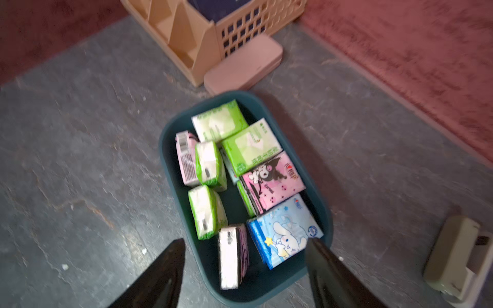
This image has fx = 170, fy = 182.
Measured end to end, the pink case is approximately 16.8cm.
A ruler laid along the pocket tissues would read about 7.3cm.
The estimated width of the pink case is 7.3cm.
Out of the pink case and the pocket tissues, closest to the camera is the pocket tissues.
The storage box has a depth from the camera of 26.9cm.
